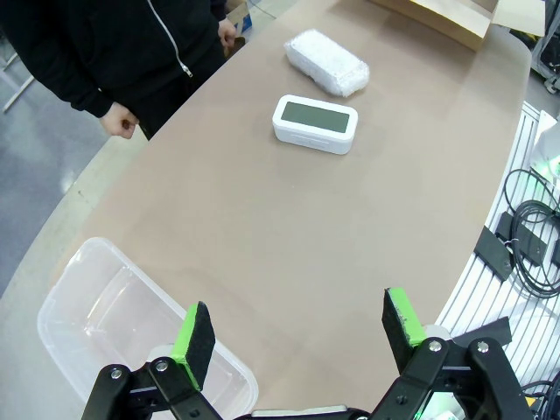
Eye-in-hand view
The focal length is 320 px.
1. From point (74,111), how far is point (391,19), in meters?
Roughly 2.09 meters
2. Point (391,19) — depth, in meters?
Roughly 0.63 meters
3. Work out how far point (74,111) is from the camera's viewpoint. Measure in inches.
Roughly 71 inches
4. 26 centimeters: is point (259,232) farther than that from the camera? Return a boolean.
True
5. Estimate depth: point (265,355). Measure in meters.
Roughly 0.44 meters
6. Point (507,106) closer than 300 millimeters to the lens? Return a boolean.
False
